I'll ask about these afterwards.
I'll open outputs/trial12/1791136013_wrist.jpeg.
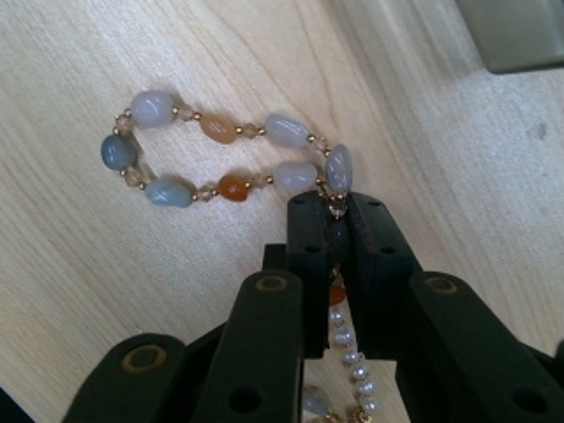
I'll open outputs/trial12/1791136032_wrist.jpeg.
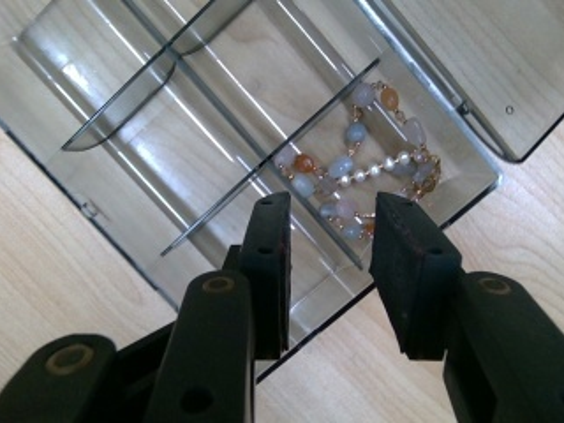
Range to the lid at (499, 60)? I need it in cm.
17.0 centimeters
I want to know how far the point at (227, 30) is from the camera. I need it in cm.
17.6 centimeters
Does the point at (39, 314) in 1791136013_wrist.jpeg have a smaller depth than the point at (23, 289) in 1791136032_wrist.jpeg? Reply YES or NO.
YES
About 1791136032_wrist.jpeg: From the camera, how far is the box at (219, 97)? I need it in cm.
18.1 centimeters
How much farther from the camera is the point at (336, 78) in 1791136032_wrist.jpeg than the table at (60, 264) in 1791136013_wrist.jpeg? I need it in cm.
5.4 centimeters
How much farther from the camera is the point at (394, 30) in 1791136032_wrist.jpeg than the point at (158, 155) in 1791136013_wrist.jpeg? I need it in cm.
6.0 centimeters
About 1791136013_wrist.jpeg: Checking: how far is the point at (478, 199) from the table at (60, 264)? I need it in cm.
12.7 centimeters
